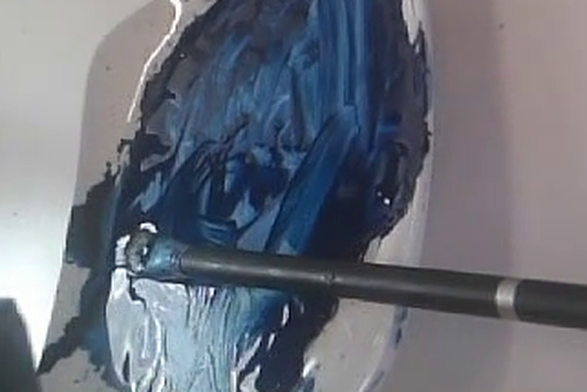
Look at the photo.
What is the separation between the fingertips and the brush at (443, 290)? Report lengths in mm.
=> Around 99 mm to the brush at (443, 290).
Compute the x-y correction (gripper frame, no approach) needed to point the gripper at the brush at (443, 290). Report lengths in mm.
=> Shift 18 mm right and 42 mm down.
